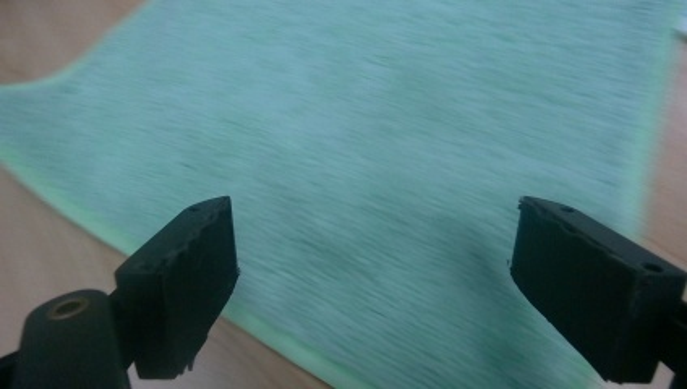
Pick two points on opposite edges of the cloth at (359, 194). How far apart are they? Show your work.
Real size ≈ 23.6 cm
Edges: (41, 194), (642, 194)
Size in pixels = 642 - 41 = 601 px
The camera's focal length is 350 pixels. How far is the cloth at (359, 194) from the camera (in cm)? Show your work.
Distance = focal length × real size / size in pixels = 350 × 23.6 / 601 = 13.7 cm
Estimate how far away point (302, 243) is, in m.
0.128
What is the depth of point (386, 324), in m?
0.114
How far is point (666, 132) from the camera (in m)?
0.136
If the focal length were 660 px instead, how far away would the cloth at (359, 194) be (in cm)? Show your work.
Distance = focal length × real size / size in pixels = 660 × 23.6 / 601 = 25.9 cm
